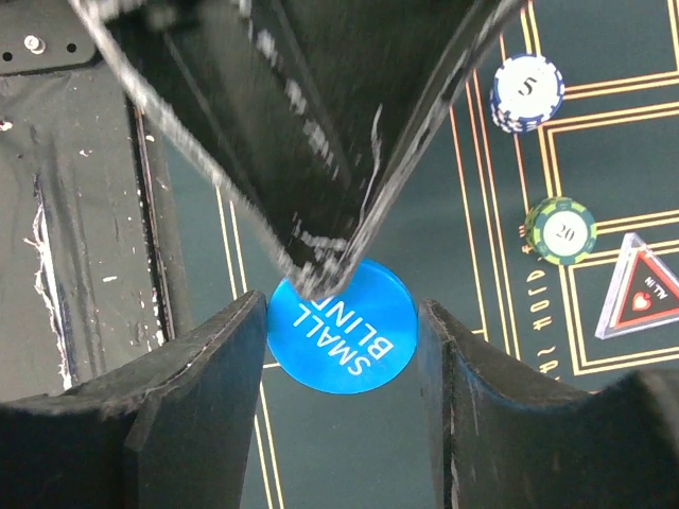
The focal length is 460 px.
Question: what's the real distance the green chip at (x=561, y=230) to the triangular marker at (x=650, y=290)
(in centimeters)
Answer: They're about 7.6 centimeters apart.

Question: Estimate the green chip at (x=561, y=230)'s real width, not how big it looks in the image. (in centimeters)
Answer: Close to 4.3 centimeters.

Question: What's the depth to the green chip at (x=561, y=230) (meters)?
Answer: 0.280 meters from the camera.

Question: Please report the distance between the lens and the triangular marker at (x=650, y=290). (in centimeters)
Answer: Estimated at 29.3 centimeters.

